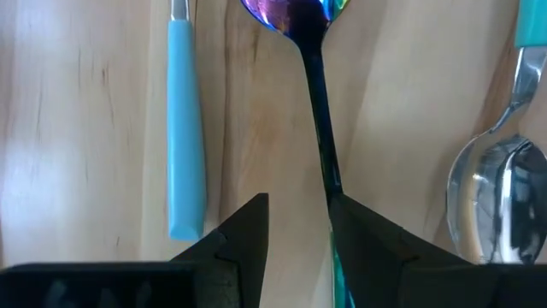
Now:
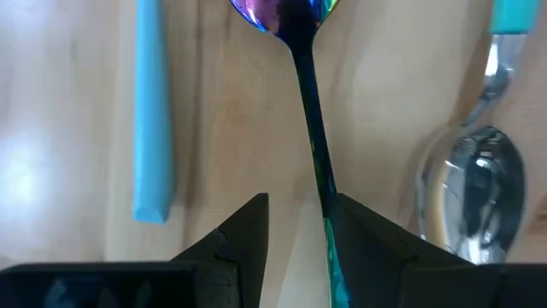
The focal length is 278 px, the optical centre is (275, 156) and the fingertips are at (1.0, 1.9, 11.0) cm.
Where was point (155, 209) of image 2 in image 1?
[190, 227]
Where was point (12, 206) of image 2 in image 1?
[46, 223]
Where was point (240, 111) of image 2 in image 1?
[269, 126]
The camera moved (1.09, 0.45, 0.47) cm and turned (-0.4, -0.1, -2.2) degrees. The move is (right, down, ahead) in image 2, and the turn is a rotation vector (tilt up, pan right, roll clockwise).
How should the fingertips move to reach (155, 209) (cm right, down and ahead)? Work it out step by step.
Match in image 1: (190, 227)
Lens distortion: small
Without the rotation = (190, 227) rotated by (0.4, 0.1, 2.2) degrees = (188, 222)
Shift in x = 188 − 155 = 33 px
Pixels from centre = 188 − 275 = -87 px
Depth = (focal length × move right − pixels from centre × move ahead) ÷ shift = (278 × 1.09 − (-87) × 0.47) ÷ 33 = (303.02 − (-40.89)) ÷ 33 = 343.91 ÷ 33 = 10.4 cm
Right of the camera = (x − centre x) × depth ÷ focal length = (155 − 275) × 10.4 ÷ 278 = -4.5 cm
Down from the camera = (y − centre y) × depth ÷ focal length = (209 − 156) × 10.4 ÷ 278 = 2.0 cm
From the fingertips = (right, down, depth) − fingertips = (-4.5, 2.0, 10.4) − (1.0, 1.9, 11.0) = (-5.5, 0.1, -0.6) cm
Between the fingers? no
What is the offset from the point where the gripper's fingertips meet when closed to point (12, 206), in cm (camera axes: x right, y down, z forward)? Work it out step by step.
Match in image 1: (46, 223)
Lens distortion: small
Without the rotation = (46, 223) rotated by (0.4, 0.1, 2.2) degrees = (45, 212)
Shift in x = 45 − 12 = 33 px
Pixels from centre = 45 − 275 = -230 px
Depth = (focal length × move right − pixels from centre × move ahead) ÷ shift = (278 × 1.09 − (-230) × 0.47) ÷ 33 = (303.02 − (-108.1)) ÷ 33 = 411.12 ÷ 33 = 12.5 cm
Right of the camera ≈ -12.0 cm
Down from the camera ≈ 2.3 cm
From the fingertips = (right, down, depth) − fingertips = (-12.0, 2.3, 12.5) − (1.0, 1.9, 11.0) = (-13.0, 0.4, 1.5) cm
Between the fingers? no
